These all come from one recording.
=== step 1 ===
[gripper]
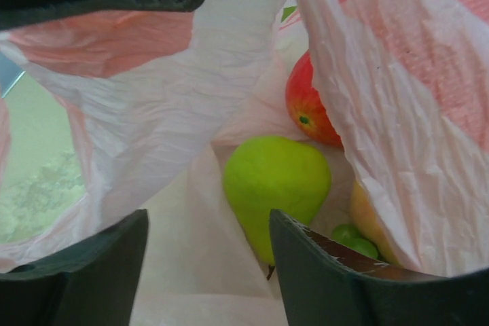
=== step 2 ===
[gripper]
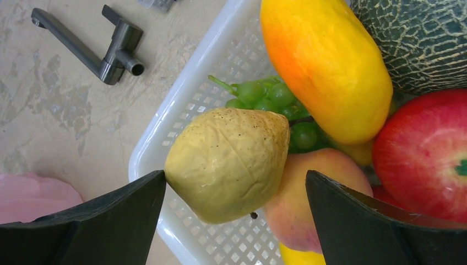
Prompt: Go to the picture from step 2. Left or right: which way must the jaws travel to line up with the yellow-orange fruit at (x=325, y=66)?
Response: Right

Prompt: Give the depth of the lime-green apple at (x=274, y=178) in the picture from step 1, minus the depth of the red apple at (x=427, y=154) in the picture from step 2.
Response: 87 mm

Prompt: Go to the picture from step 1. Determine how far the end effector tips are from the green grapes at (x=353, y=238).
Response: About 116 mm

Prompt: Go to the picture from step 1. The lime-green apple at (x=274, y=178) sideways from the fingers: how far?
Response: 46 mm to the right

